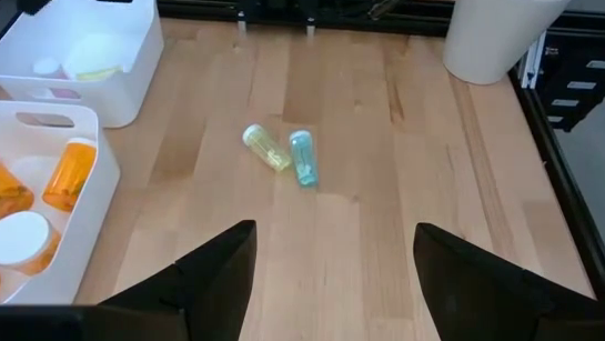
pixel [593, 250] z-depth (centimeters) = 37.1
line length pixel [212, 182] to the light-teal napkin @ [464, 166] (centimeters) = not in the image
